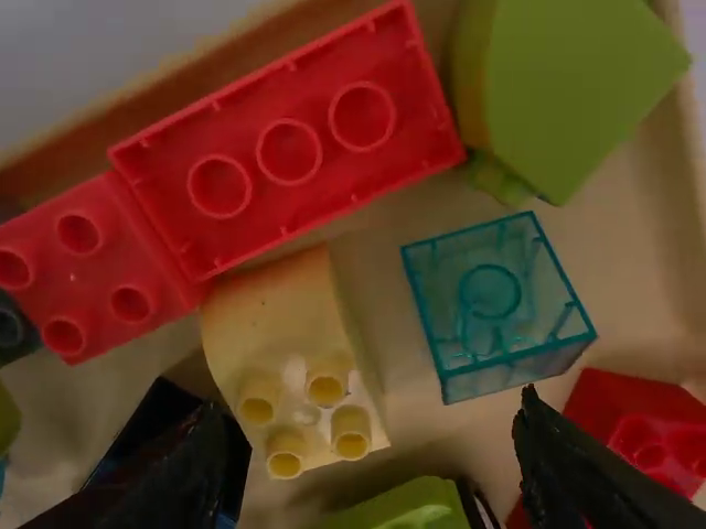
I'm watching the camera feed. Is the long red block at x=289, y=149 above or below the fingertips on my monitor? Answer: Above.
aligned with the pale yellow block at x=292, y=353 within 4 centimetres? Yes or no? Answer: Yes.
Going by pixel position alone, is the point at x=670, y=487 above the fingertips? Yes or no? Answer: No.
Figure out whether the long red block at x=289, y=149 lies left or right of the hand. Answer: left
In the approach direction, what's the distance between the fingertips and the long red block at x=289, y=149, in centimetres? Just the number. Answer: 2.1
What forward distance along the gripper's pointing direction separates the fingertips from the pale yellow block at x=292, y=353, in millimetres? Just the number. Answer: 9
